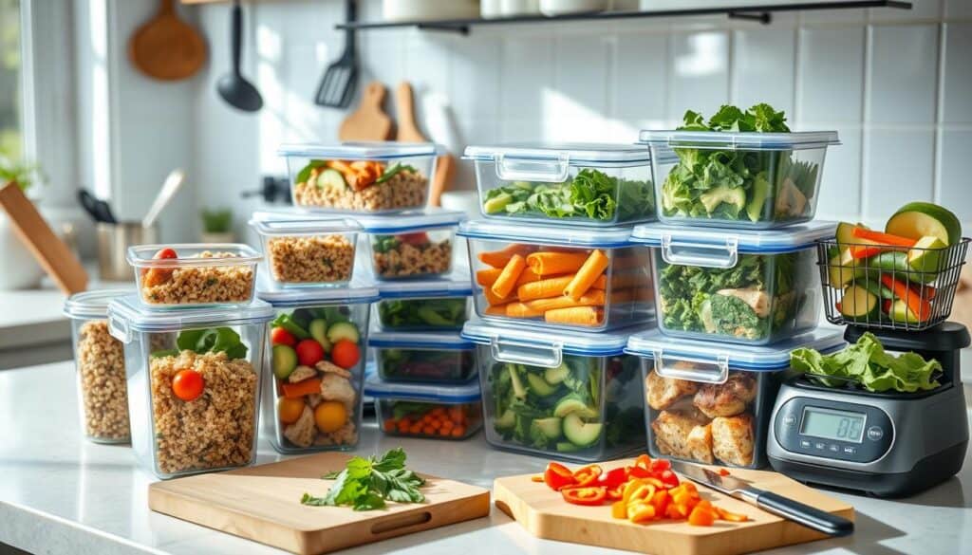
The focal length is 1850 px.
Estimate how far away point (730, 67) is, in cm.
211.3
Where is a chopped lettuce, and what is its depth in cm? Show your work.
Location: (869, 367)
Edges: (791, 358), (938, 373)
Size in pixels = √((938 - 791)² + (373 - 358)²) = 148 px
True size ≈ 12.4 cm
Depth = focal length · true size / size in pixels = 1850 · 12.4 / 148 = 155.0 cm
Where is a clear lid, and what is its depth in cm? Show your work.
Location: (725, 354)
Edges: (626, 352), (844, 344)
Size in pixels = √((844 - 626)² + (352 - 344)²) = 218 px
True size ≈ 18.7 cm
Depth = focal length · true size / size in pixels = 1850 · 18.7 / 218 = 158.7 cm
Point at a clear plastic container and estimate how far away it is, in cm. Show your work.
Location: (715, 394)
Edges: (644, 415), (843, 345)
Size in pixels = √((843 - 644)² + (415 - 345)²) = 211 px
True size ≈ 18.1 cm
Depth = focal length · true size / size in pixels = 1850 · 18.1 / 211 = 158.7 cm
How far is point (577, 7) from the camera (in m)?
2.073
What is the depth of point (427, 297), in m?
1.765
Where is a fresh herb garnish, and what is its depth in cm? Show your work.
Location: (370, 483)
Edges: (300, 498), (423, 478)
Size in pixels = √((423 - 300)² + (498 - 478)²) = 125 px
True size ≈ 10.0 cm
Depth = focal length · true size / size in pixels = 1850 · 10.0 / 125 = 148.0 cm
